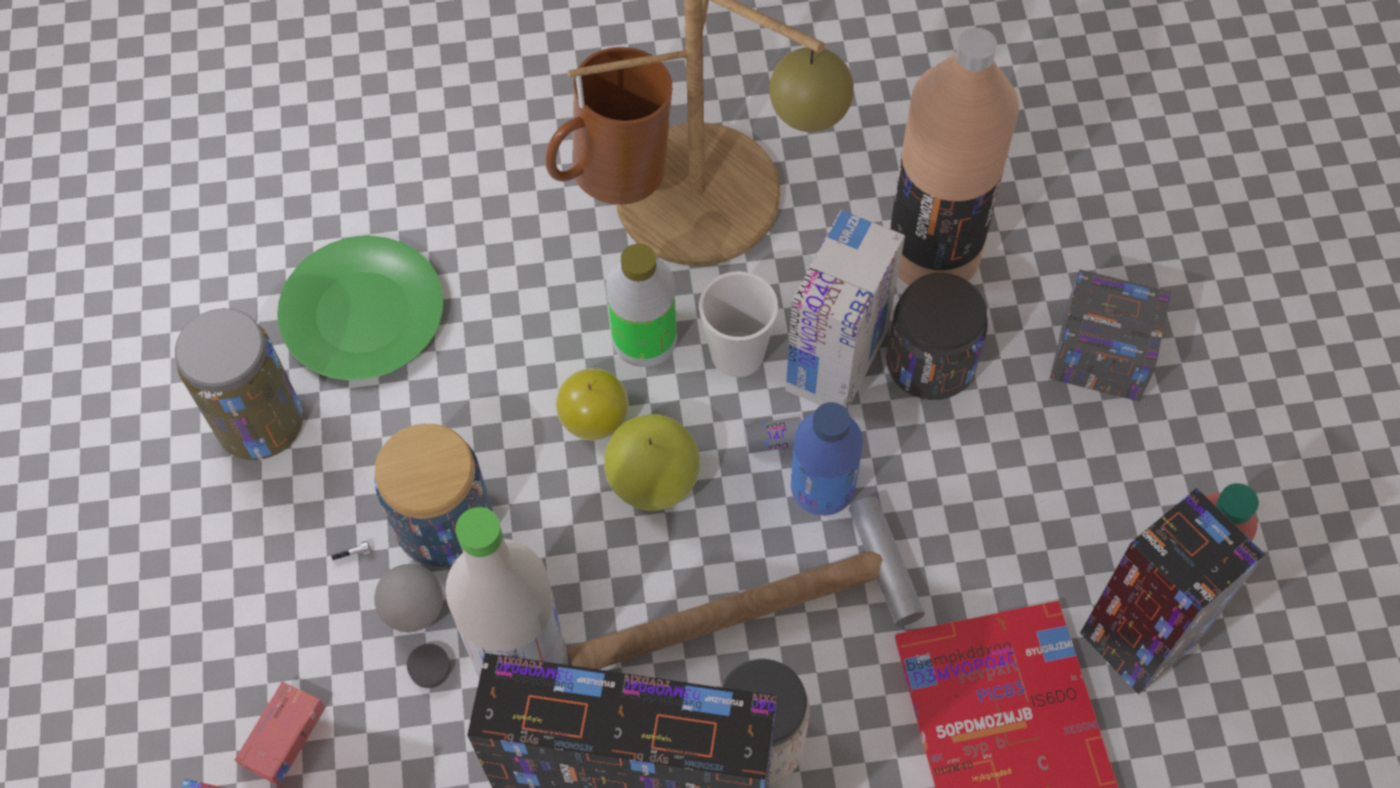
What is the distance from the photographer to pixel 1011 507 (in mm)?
1517

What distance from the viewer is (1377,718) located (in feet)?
4.691

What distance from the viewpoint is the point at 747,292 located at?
1.540 metres

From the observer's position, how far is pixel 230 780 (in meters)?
1.417

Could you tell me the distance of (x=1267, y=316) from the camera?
1598 millimetres

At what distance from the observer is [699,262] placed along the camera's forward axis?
162.0 centimetres

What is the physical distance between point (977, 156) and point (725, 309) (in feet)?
0.898

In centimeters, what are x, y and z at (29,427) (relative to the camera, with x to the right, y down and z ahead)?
(-59.9, 3.0, 156.2)

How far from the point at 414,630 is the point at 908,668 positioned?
1.342 ft

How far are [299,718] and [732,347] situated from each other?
1.555 ft

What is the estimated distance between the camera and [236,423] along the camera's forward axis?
1471mm

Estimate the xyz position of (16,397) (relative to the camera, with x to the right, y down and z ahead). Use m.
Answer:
(-0.616, 0.003, 1.575)

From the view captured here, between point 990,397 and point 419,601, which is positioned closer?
point 419,601

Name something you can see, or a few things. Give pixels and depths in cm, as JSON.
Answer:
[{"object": "plate", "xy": [360, 307], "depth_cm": 160.8}, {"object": "bottle", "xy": [953, 160], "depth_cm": 142.3}]

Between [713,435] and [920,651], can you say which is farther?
[713,435]

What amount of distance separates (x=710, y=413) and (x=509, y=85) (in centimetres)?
41.1

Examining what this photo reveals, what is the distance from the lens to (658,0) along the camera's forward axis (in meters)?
1.768

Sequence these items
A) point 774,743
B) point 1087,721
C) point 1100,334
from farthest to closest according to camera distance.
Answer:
1. point 1100,334
2. point 1087,721
3. point 774,743
